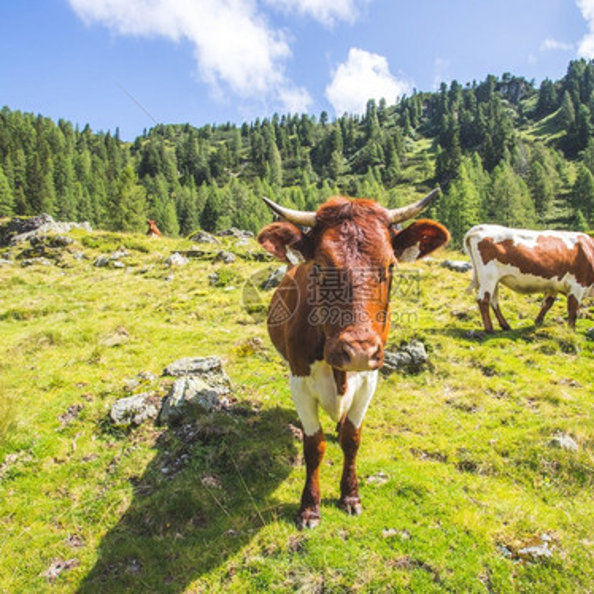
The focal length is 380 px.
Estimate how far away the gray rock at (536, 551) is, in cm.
407.8
